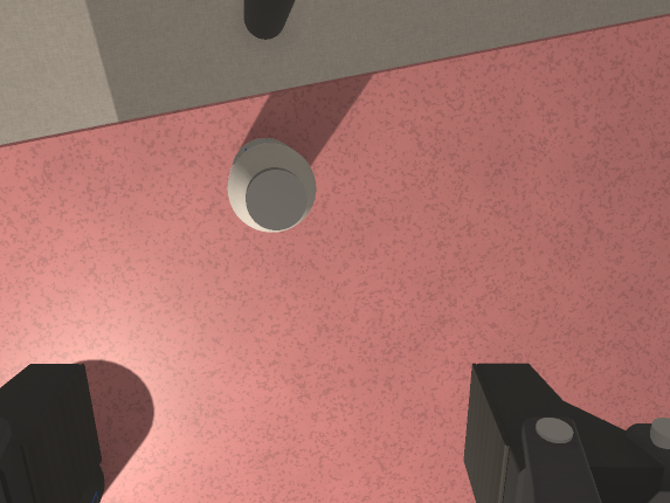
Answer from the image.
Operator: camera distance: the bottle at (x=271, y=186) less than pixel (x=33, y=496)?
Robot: no
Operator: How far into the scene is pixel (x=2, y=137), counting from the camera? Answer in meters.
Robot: It's roughly 1.204 m from the lens.
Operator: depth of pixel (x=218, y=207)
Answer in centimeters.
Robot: Around 42.4 cm.
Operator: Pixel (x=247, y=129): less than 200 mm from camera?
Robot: no
